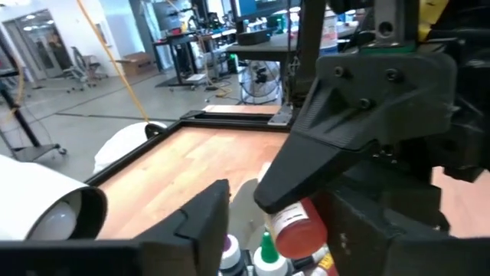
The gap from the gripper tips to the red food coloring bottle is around 3cm.
